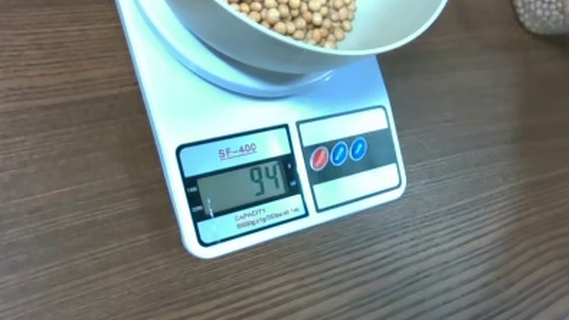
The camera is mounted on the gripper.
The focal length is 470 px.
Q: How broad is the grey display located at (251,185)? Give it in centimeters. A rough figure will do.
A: 2 centimeters
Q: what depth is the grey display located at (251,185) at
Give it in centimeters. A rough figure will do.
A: 26 centimeters
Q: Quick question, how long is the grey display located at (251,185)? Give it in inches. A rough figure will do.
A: 2 inches
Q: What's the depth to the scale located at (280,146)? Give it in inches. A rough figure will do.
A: 11 inches
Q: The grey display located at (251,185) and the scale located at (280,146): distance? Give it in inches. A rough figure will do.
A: 1 inch
